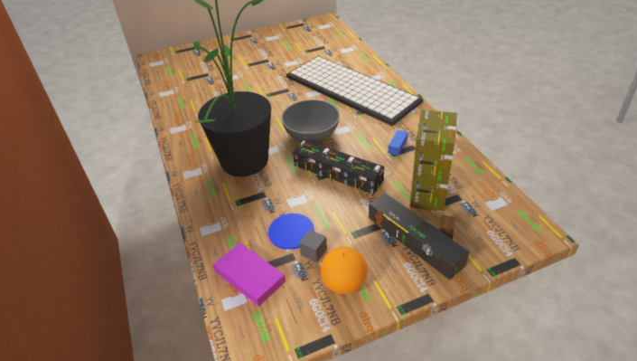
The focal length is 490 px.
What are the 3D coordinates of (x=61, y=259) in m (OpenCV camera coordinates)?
(-0.575, 0.176, 1.136)

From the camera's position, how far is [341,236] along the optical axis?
92.0 cm

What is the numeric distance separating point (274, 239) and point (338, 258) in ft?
0.557

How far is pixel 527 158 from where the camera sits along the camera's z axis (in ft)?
7.018

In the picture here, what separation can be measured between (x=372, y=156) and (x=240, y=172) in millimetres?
288

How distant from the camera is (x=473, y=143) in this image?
2237mm

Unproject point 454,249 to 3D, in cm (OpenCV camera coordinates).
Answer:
(23.2, 11.6, 83.3)

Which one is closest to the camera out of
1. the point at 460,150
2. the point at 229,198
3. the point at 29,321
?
the point at 29,321

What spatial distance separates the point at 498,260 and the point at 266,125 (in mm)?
507

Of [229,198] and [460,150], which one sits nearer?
[229,198]

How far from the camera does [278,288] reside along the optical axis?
84.3 centimetres

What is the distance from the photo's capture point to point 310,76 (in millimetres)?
1321

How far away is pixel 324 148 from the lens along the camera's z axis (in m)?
1.048

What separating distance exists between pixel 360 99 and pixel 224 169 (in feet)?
1.272

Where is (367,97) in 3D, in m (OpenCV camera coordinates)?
(0.123, -0.208, 1.228)

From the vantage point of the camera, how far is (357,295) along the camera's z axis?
0.824 m

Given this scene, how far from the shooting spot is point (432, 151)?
85.9cm

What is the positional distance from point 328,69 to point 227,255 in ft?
2.171

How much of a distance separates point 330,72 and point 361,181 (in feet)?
1.468

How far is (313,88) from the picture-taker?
129.0cm

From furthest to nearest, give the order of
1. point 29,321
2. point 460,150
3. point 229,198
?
1. point 460,150
2. point 229,198
3. point 29,321
